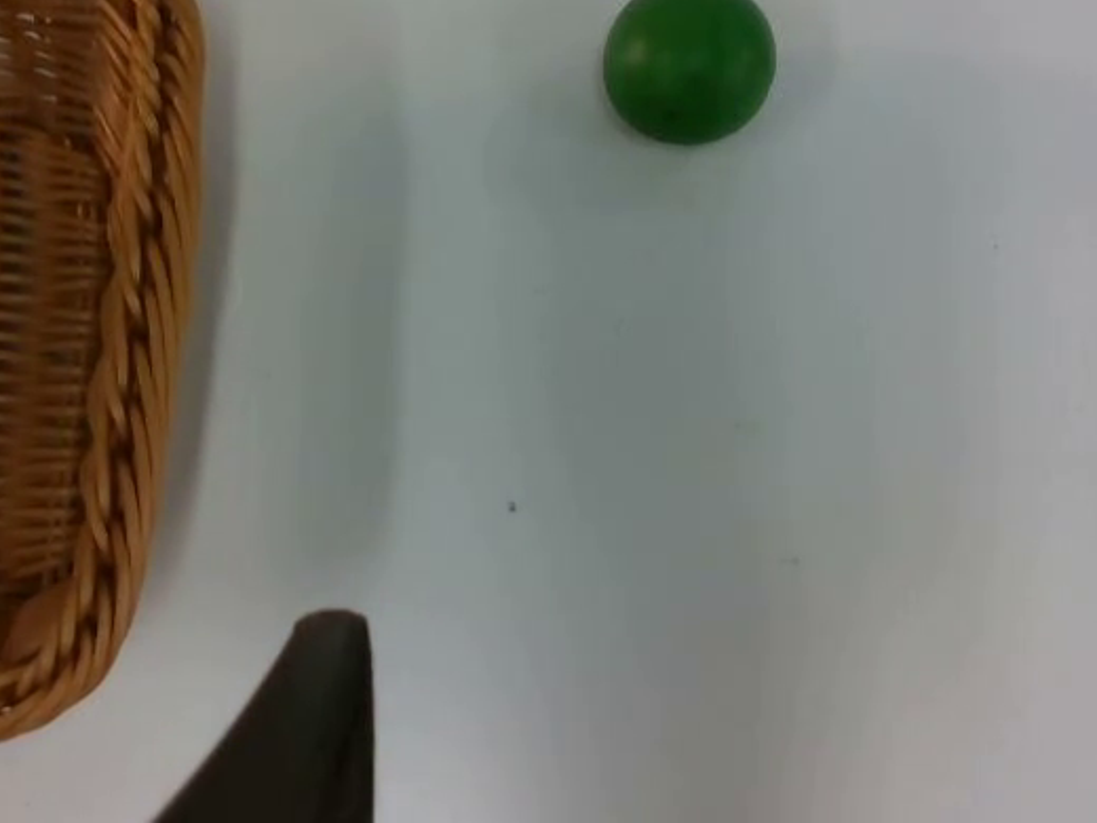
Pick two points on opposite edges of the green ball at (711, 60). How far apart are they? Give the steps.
True size ≈ 4.4 cm
Opposite edges: (604, 60), (775, 60)
Apparent size = 775 - 604 = 171 px
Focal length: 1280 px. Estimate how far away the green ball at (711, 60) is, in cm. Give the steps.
Distance = focal length × true size / apparent size = 1280 × 4.4 / 171 = 32.9 cm
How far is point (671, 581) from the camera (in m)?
0.333
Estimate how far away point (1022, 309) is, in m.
0.346
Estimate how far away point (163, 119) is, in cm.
30.4
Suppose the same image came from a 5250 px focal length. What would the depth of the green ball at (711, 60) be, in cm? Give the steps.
Distance = focal length × true size / apparent size = 5250 × 4.4 / 171 = 135.1 cm
